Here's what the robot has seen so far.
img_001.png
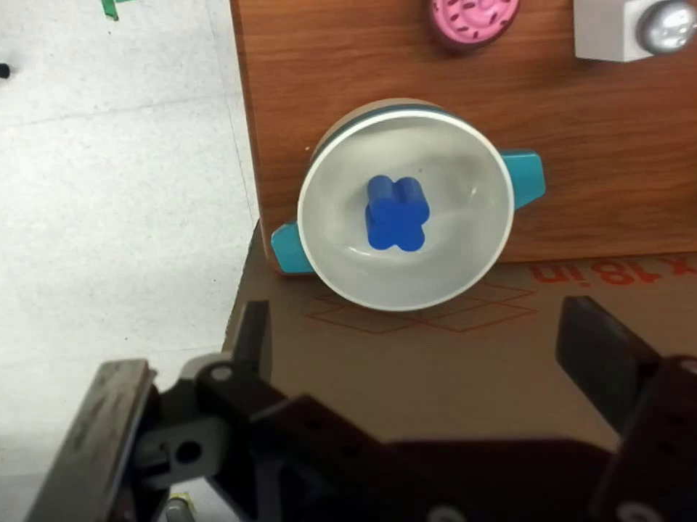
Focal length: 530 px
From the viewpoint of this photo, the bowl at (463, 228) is 0.35 metres away.
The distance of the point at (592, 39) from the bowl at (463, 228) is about 0.13 metres.
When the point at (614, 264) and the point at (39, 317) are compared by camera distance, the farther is the point at (39, 317).
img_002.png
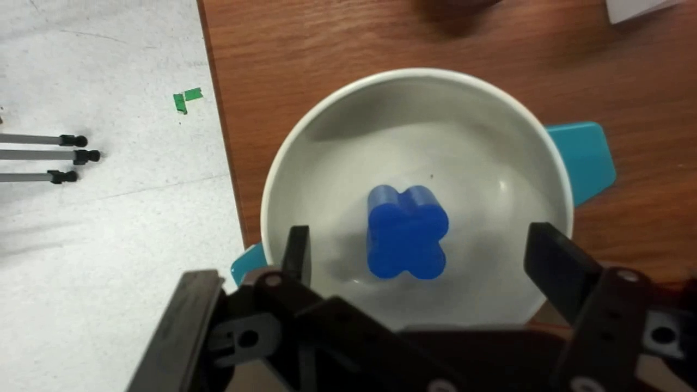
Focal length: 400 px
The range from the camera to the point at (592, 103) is 0.21 metres.
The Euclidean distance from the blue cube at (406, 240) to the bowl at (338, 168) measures 0.06 metres.
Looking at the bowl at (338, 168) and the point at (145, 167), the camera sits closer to the bowl at (338, 168).
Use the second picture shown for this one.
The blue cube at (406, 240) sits 0.18 metres from the camera.
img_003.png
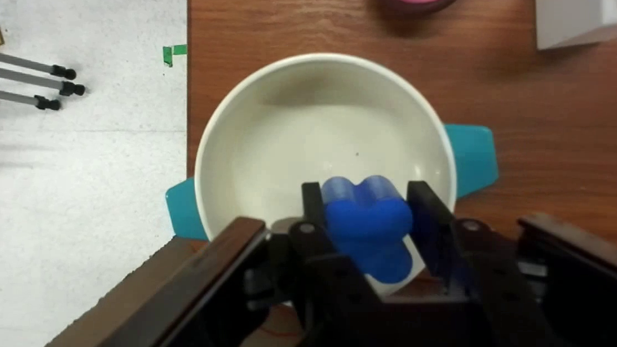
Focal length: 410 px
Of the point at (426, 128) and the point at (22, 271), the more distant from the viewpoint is the point at (22, 271).
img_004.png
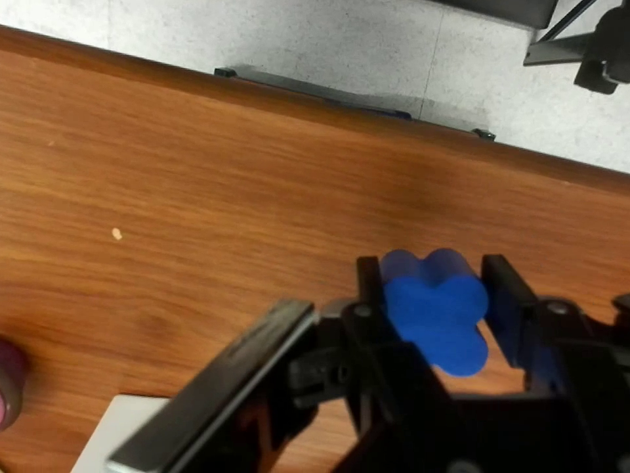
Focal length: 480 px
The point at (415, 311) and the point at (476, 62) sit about 0.85 metres from each other.
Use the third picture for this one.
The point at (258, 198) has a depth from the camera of 0.25 metres.
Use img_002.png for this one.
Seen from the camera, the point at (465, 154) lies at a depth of 0.20 metres.
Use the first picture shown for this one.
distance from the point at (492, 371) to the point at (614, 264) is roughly 0.16 metres
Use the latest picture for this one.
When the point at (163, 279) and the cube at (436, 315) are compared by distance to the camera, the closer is the cube at (436, 315).
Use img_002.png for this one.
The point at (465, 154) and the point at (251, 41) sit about 0.13 metres from each other.
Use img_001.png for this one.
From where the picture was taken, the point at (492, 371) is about 0.29 metres away.
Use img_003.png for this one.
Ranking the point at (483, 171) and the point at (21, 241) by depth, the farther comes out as the point at (21, 241).
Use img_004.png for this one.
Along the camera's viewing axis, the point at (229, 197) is 0.22 metres out.
